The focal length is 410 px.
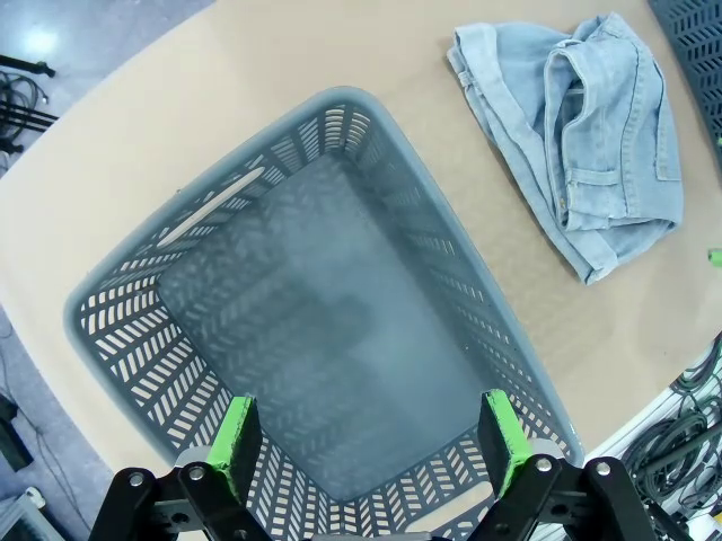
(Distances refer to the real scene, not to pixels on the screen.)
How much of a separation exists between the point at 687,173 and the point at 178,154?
52.7 cm

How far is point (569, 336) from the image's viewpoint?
362 mm

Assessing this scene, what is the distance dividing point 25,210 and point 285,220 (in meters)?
0.27

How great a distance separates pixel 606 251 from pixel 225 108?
0.35 m

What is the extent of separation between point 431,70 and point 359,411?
1.002ft

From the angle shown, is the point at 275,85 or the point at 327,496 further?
the point at 327,496

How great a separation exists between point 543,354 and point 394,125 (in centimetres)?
27.7

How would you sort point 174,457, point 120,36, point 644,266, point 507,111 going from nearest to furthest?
point 174,457 < point 507,111 < point 644,266 < point 120,36

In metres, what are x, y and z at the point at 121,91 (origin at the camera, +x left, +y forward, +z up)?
(0.211, 0.293, 0.161)

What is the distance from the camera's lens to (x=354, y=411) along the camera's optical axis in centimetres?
35.2

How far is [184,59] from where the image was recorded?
294 millimetres

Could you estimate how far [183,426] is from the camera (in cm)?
24.7

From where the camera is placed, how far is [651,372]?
383 mm

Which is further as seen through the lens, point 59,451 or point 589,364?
point 59,451

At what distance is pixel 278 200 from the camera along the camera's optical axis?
0.32 metres

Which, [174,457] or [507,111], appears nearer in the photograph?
[174,457]

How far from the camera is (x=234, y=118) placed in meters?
0.31

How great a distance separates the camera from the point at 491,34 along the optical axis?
27.3 centimetres

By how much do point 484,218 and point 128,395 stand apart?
30.3cm

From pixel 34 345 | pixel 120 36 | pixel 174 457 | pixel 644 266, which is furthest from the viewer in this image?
pixel 120 36

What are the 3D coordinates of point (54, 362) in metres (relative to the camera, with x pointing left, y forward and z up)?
(0.309, 0.325, -0.090)

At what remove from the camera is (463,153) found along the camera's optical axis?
32.6 cm

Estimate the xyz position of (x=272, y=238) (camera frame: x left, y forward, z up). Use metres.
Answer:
(0.070, 0.321, 0.028)
